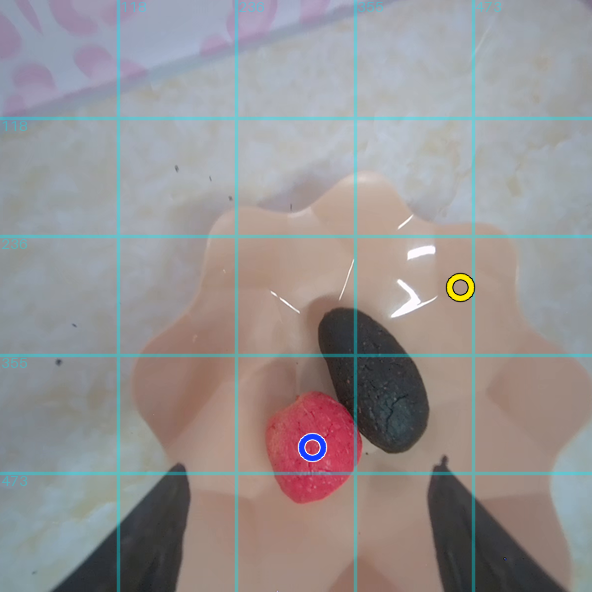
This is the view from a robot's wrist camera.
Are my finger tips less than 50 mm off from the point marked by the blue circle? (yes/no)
no
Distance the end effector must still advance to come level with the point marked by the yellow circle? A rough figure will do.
about 149 mm
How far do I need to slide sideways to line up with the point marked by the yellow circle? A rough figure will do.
right by 110 mm
